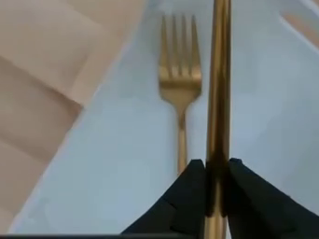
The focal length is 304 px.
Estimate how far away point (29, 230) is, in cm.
20.6
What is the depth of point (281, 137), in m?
0.191
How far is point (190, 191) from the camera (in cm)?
7.8
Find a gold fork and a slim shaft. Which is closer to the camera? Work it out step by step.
Gold fork: at (180, 53), depth ≈ 16.3 cm
Slim shaft: at (219, 149), depth ≈ 10.0 cm
Comparison: 10.0 < 16.3
Closer to the camera: slim shaft
